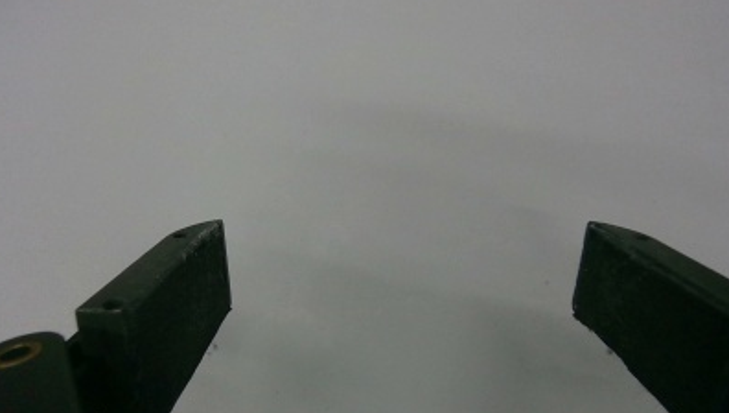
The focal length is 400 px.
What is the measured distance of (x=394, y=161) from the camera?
0.490 feet

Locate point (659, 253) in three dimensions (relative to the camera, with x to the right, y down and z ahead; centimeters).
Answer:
(5.5, 0.9, 7.4)

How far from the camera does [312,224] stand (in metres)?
0.137

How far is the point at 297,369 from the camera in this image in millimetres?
113

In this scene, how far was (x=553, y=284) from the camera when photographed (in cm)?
12.4

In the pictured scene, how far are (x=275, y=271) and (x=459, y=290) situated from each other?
5.8 cm

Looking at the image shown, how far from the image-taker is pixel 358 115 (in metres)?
0.161

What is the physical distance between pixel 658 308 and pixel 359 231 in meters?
0.085

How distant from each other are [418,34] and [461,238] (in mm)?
105

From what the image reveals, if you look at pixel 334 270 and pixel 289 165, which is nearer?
pixel 334 270

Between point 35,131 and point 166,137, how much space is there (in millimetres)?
54

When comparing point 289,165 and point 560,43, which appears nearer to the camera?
point 289,165

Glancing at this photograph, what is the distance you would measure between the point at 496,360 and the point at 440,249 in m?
0.037

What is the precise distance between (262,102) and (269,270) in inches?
2.95

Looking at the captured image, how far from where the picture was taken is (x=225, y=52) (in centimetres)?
18.3

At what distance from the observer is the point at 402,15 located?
194 mm

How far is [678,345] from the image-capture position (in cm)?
6.7

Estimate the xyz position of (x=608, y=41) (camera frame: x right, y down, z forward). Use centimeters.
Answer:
(11.1, -7.5, 18.1)

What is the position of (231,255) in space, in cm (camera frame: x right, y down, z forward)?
(-4.4, 1.6, 13.1)

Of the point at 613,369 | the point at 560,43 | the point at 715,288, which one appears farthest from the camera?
the point at 560,43

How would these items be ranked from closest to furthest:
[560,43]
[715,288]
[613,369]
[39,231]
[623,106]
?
[715,288]
[613,369]
[39,231]
[623,106]
[560,43]

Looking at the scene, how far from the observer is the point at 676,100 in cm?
16.2

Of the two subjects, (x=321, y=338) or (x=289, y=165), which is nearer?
(x=321, y=338)
